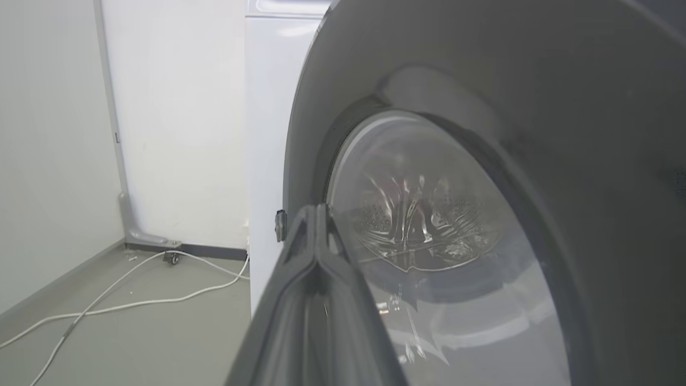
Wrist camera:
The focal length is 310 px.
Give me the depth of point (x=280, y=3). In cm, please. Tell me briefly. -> The distance between the lens and point (x=280, y=3) is 38.6 cm.
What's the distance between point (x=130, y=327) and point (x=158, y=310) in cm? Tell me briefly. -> The Euclidean distance from point (x=130, y=327) to point (x=158, y=310) measures 8.7 cm.
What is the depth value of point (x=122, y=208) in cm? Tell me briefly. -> In camera coordinates, point (x=122, y=208) has a depth of 113.4 cm.
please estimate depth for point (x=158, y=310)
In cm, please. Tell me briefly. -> Relative to the camera, point (x=158, y=310) sits at a depth of 91.3 cm.
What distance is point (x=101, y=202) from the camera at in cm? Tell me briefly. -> The distance between the lens and point (x=101, y=202) is 103.6 cm.
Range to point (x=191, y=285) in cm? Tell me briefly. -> From where the picture was taken, point (x=191, y=285) is about 104.6 cm away.
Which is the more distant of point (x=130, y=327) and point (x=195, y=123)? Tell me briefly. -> When point (x=130, y=327) and point (x=195, y=123) are compared by camera distance, the farther is point (x=195, y=123).
